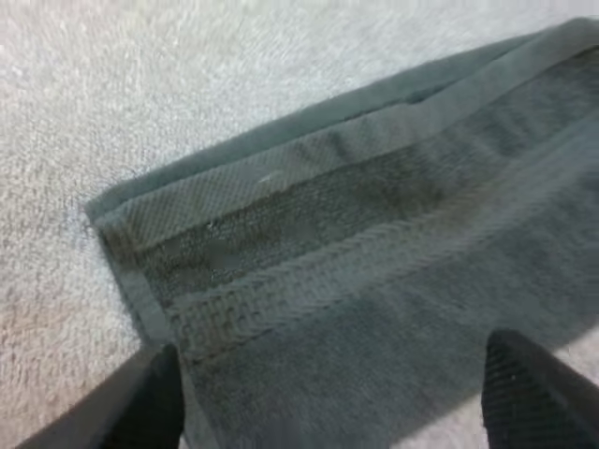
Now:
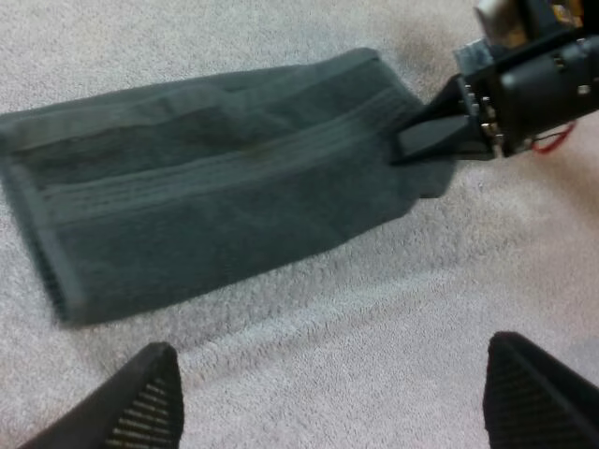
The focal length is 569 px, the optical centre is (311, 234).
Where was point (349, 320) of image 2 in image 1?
out of view
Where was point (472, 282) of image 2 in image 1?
out of view
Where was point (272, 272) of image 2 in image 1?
hidden
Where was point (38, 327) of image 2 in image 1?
out of view
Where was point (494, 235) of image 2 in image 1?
out of view
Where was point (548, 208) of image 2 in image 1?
out of view
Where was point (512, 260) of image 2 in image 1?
out of view
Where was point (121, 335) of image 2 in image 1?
out of view
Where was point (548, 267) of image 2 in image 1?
out of view
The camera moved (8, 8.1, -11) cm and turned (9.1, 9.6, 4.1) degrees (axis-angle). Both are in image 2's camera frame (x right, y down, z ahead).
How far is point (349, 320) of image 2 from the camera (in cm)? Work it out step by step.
Match in image 1: out of view, so can't triangulate
Depth ≈ 38.0 cm
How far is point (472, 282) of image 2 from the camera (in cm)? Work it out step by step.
Match in image 1: out of view, so can't triangulate
Depth ≈ 44.2 cm
